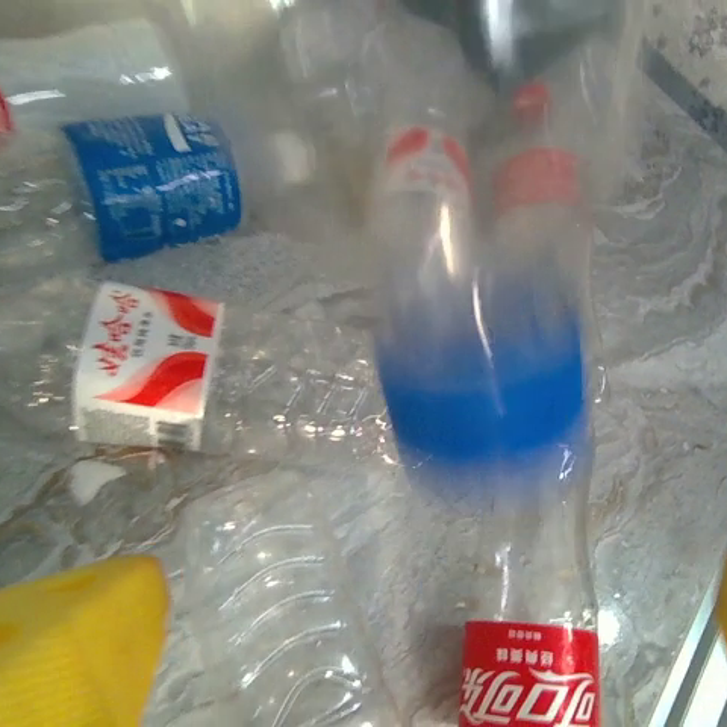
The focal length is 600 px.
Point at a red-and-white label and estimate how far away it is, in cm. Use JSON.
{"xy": [529, 673], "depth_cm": 24.6}
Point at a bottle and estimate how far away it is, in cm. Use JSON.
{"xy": [117, 364], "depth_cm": 22.9}
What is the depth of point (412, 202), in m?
0.33
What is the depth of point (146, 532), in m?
0.27
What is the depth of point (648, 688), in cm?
32.6
